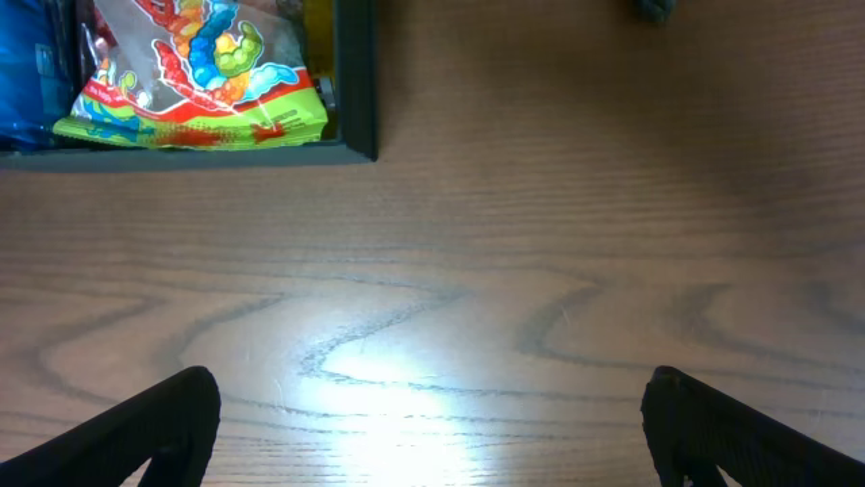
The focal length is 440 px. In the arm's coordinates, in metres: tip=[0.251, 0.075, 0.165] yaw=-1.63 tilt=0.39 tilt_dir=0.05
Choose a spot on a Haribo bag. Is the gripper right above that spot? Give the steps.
Haribo bag: pixel (199, 85)
Spot straight below the gripper: (442, 287)
Error right in the image ≈ -0.097 m
Error up in the image ≈ 0.094 m
Image right, in the arm's axes = (cos(yaw), sin(yaw)) = (cos(-1.63), sin(-1.63)) = (-0.059, -0.998)
Image up, in the arm's axes = (-sin(yaw), cos(yaw)) = (0.998, -0.059)
Move = error right × image right + error up × image up = -0.097 × (-0.059, -0.998) + 0.094 × (0.998, -0.059) = (0.100, 0.091) m
Target = tip + move = (0.251, 0.075) + (0.100, 0.091) = (0.351, 0.166) m
Distance to move = √(0.100² + 0.091²) = 0.135 m
Lined up (within 0.02 m)? 0.135 ≥ 0.02, so no
